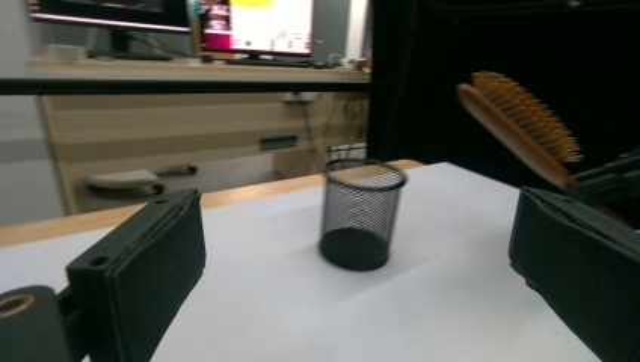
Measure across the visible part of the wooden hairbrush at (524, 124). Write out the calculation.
Physical size ≈ 11.2 cm
Endpoints: (473, 78), (566, 162)
Apparent size = √((566 - 473)² + (162 - 78)²) = 125 px
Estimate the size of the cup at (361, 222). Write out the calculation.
Physical size ≈ 12.4 cm
Endpoints: (358, 270), (367, 159)
Apparent size = √((367 - 358)² + (270 - 159)²) = 111 px
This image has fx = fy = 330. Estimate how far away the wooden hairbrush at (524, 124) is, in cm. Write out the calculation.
Depth = focal length × physical size / apparent size = 330 × 11.2 / 125 = 29.6 cm
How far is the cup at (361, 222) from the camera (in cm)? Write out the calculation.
Depth = focal length × physical size / apparent size = 330 × 12.4 / 111 = 36.9 cm
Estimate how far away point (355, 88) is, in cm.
144.1
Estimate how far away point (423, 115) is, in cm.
161.9
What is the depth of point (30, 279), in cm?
29.7
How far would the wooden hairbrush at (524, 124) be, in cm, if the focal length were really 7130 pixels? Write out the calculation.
Depth = focal length × physical size / apparent size = 7130 × 11.2 / 125 = 638.8 cm
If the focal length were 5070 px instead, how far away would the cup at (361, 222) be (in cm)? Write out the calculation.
Depth = focal length × physical size / apparent size = 5070 × 12.4 / 111 = 566.4 cm
